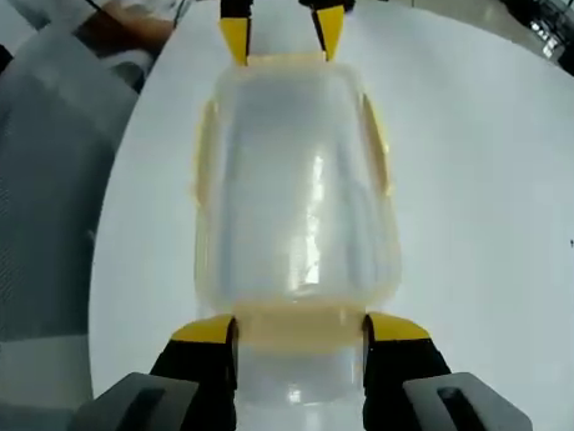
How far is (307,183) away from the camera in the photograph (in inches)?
8.12

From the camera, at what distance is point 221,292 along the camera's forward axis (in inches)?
7.41

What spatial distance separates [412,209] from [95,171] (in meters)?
0.34

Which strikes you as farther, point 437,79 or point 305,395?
point 437,79

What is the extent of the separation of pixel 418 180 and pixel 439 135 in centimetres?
7.4

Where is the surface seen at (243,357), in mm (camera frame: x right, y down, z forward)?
(-34, 110, 182)

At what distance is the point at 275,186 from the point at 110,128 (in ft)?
0.76

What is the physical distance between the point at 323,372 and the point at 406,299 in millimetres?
92

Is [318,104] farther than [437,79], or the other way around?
[437,79]

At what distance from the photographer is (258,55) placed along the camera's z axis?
301 millimetres

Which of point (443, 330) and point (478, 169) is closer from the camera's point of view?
point (443, 330)

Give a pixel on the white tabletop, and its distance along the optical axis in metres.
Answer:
[507,209], 0.228 metres

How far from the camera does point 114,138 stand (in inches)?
10.50

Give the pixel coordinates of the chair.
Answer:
[19, 221]

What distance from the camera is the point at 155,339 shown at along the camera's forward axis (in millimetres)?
195

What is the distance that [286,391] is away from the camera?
18.2cm

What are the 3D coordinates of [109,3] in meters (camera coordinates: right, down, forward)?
(-0.460, -0.514, 0.384)

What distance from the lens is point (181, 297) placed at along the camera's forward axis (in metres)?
0.21

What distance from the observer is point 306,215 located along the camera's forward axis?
0.653 feet
